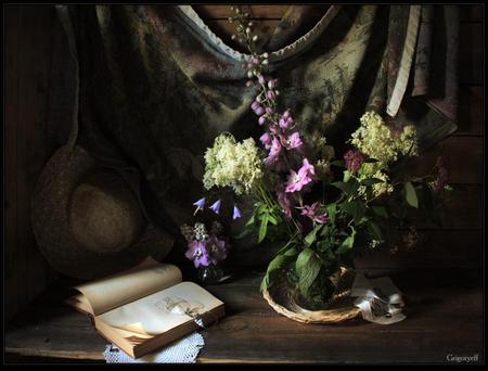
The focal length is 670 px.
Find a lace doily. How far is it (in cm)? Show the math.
Position in the image: (164, 355)
Edges: (105, 359), (202, 347)
Apparent size = √((202 − 105)² + (359 − 347)²) = 98 px
Real size ≈ 19.4 cm
Depth = focal length × real size / apparent size = 670 × 19.4 / 98 = 132.6 cm
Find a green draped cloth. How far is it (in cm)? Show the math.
Position in the image: (207, 90)
Edges: (54, 106), (454, 61)
Apparent size = √((454 − 54)² + (106 − 61)²) = 403 px
Real size ≈ 94.8 cm
Depth = focal length × real size / apparent size = 670 × 94.8 / 403 = 157.6 cm
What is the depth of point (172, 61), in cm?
157.8
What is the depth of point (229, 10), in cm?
159.1
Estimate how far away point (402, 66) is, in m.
1.51
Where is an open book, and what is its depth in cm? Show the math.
Position in the image: (146, 307)
Edges: (66, 302), (222, 307)
Apparent size = √((222 − 66)² + (307 − 302)²) = 156 px
Real size ≈ 33.8 cm
Depth = focal length × real size / apparent size = 670 × 33.8 / 156 = 145.2 cm
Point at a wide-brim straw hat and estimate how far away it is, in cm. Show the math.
Position in the image: (91, 218)
Edges: (41, 171), (139, 261)
Apparent size = √((139 − 41)² + (261 − 171)²) = 133 px
Real size ≈ 31.7 cm
Depth = focal length × real size / apparent size = 670 × 31.7 / 133 = 159.7 cm
